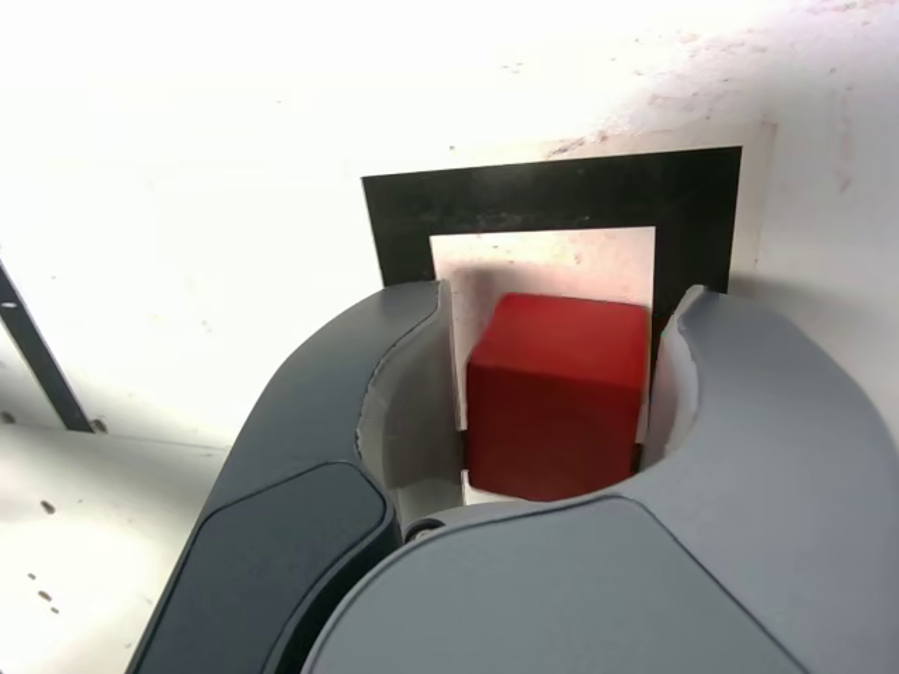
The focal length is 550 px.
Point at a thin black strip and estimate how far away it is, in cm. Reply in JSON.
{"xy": [45, 358], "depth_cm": 24.6}
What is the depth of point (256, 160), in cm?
16.5
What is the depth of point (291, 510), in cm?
7.0
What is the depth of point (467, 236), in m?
0.156
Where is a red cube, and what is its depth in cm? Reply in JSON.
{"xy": [556, 364], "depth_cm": 12.4}
